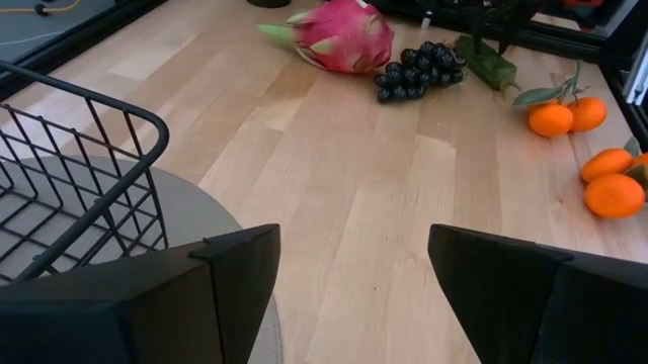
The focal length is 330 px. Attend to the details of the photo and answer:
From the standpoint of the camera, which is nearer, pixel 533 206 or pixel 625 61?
pixel 533 206

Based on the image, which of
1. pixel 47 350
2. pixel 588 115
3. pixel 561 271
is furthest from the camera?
pixel 588 115

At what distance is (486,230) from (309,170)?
0.635 ft

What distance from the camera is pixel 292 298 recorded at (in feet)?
0.856

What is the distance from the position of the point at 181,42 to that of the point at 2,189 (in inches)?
13.01

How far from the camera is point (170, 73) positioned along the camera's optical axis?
459mm

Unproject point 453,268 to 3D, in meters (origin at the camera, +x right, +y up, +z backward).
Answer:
(0.039, -0.025, -0.101)

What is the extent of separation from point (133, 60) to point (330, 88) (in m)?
0.289

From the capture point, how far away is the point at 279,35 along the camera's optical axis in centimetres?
48.2

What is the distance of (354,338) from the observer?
0.806 feet

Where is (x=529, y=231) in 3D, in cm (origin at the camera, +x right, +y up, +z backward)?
(20.9, -4.6, -33.6)

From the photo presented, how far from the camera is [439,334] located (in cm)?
25.5

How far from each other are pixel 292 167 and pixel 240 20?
0.395 meters

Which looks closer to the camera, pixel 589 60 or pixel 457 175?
pixel 457 175

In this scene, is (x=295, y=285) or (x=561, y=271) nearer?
(x=561, y=271)

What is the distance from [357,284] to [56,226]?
0.264 m

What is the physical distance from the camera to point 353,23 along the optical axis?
41.6 cm

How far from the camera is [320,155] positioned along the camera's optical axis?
379 millimetres

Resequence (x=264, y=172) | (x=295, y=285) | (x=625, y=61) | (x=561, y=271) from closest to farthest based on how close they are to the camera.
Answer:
(x=561, y=271), (x=295, y=285), (x=264, y=172), (x=625, y=61)

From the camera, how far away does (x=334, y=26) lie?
1.388 ft

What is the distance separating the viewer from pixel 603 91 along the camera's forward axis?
57.8cm

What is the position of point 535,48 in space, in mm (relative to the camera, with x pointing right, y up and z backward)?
(429, 286, -667)

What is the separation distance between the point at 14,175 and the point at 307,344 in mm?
317
